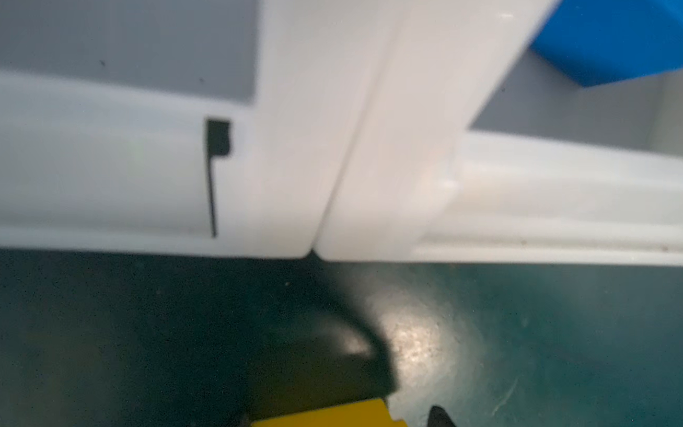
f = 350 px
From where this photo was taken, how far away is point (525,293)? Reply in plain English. From the lens, point (525,293) is about 11.4 cm away.
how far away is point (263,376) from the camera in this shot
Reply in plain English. The distance between the lens and point (263,376) is 9.8 cm.
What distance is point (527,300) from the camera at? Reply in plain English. In camera coordinates, point (527,300) has a depth of 11.5 cm.
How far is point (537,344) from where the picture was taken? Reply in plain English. The photo places point (537,344) at a depth of 12.0 cm.
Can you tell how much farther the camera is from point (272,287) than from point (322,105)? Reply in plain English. The range offset of point (272,287) beyond point (322,105) is 4.8 cm.
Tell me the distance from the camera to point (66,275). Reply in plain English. The camera depth at point (66,275) is 8.1 cm.
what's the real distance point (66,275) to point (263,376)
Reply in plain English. A string stretched from point (66,275) to point (263,376) would measure 5.4 cm.
